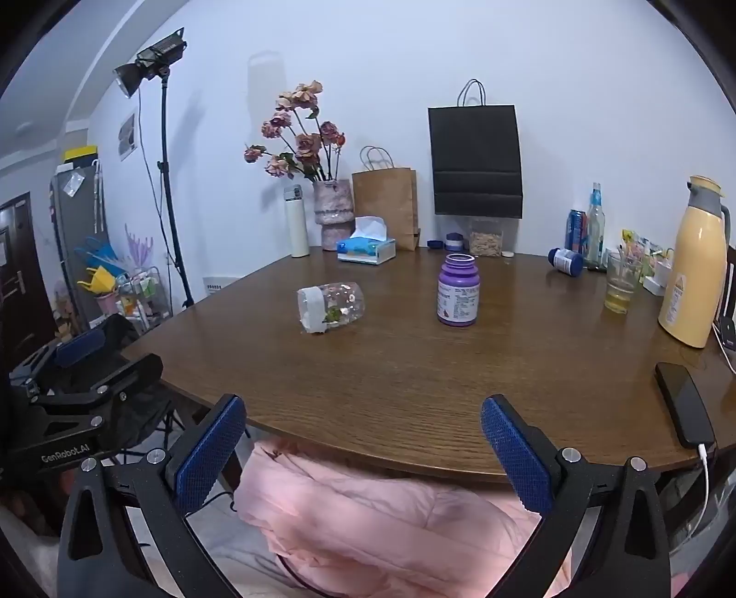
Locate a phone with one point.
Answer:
(686, 405)

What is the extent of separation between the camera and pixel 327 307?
15.69 inches

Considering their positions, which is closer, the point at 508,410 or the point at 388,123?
the point at 508,410

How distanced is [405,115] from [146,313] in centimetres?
188.9

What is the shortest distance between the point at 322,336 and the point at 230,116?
3.858 feet

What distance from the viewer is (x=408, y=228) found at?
84.0cm

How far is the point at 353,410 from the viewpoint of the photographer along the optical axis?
271 mm

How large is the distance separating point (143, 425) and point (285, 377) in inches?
31.15

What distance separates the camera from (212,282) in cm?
138.2

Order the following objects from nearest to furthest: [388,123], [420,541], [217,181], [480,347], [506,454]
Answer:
[506,454] → [420,541] → [480,347] → [388,123] → [217,181]

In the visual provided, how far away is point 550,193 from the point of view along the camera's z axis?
26.68 inches

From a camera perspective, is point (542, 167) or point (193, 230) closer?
point (542, 167)

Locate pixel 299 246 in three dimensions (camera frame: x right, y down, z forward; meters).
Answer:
(-0.206, -0.210, 0.876)

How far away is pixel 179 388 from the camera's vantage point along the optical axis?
0.310 metres

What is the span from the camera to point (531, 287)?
527mm

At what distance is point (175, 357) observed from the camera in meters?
0.377

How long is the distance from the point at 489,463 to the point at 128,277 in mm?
2302

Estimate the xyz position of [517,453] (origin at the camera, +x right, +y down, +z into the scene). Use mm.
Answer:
(48, 44, 71)
